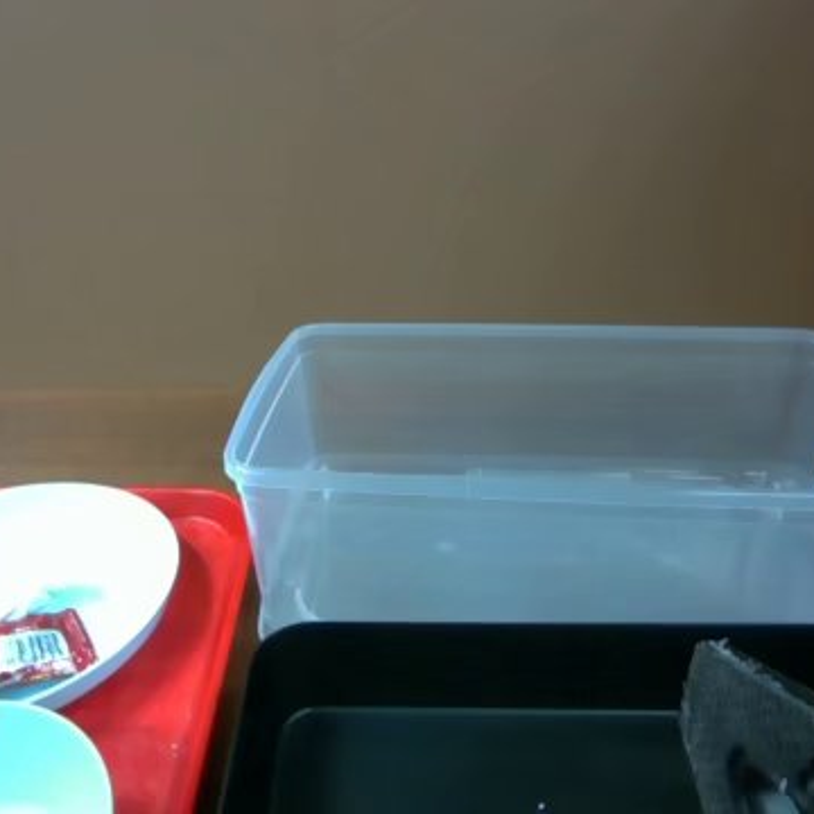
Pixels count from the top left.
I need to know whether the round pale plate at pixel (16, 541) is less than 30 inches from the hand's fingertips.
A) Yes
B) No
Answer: A) Yes
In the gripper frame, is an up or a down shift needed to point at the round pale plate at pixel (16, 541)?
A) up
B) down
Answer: B) down
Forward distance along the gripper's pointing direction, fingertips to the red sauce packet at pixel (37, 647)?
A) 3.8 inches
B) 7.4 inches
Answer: B) 7.4 inches
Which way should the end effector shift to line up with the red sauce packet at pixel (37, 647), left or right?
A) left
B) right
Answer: A) left
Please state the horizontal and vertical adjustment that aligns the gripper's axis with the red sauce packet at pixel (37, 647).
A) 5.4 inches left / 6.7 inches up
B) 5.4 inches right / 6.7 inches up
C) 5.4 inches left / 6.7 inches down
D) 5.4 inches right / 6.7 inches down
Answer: C) 5.4 inches left / 6.7 inches down
